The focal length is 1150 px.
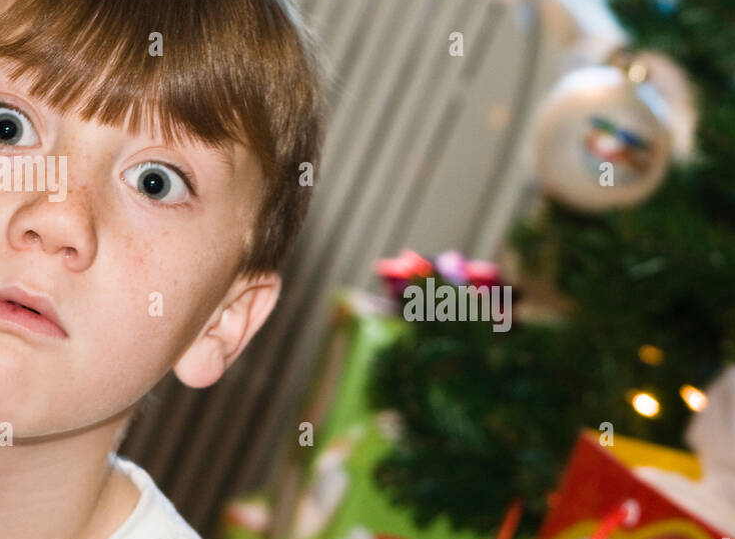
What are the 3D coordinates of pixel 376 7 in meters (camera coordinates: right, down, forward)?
(0.02, -0.41, 1.85)

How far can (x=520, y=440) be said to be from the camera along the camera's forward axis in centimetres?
106

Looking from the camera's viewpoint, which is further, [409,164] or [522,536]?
[409,164]

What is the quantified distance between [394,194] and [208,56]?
1.34 meters

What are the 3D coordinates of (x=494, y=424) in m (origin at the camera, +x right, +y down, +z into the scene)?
(0.12, 0.15, 1.07)

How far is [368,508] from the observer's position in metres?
1.31

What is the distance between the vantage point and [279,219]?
1.89ft

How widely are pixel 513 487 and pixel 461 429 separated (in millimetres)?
74

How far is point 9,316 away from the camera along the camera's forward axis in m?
0.45

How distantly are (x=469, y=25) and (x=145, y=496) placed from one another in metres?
1.41

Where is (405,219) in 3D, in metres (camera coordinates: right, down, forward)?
(0.06, -0.08, 1.87)

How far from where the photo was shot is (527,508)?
1.07 m

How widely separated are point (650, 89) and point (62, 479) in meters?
1.05

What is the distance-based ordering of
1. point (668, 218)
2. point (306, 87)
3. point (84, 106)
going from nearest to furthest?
point (84, 106)
point (306, 87)
point (668, 218)

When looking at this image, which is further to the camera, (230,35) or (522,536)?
(522,536)

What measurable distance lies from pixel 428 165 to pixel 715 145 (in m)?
0.87

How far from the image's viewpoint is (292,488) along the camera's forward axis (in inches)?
59.0

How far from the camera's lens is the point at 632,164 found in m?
1.30

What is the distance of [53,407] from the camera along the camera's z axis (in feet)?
1.53

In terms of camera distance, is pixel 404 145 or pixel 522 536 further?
pixel 404 145

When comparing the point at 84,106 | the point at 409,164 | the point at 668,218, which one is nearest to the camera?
the point at 84,106

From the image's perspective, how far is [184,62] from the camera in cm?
52

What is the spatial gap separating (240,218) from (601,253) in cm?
62
